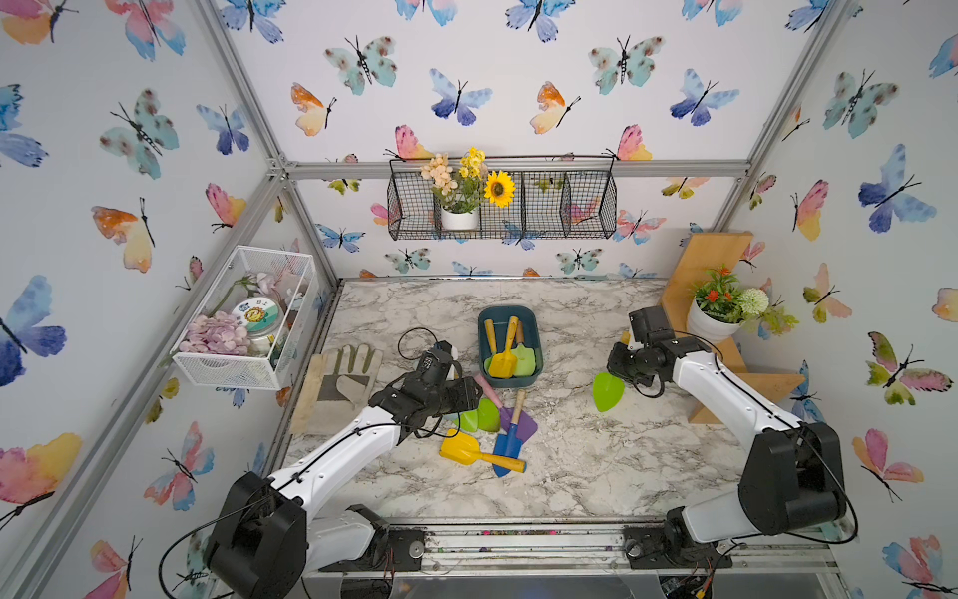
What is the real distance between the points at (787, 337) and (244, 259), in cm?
120.3
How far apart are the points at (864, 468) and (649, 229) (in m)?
0.729
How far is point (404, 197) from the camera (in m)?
0.990
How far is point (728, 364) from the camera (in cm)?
94.5
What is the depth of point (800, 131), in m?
0.835
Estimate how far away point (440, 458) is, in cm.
86.2
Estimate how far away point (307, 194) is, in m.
1.033
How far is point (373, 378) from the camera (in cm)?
100.1
